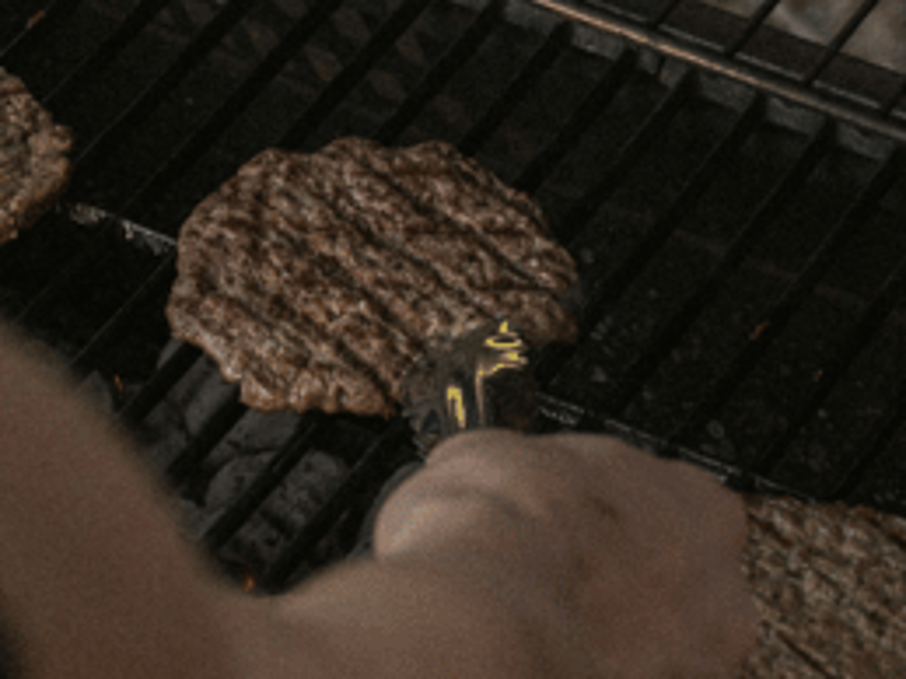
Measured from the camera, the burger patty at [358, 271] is forty-two inches away.
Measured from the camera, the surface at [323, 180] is forty-three inches away.
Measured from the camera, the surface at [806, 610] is thirty-nine inches away.
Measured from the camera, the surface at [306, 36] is forty-five inches away.
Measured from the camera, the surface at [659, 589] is thirty-one inches away.
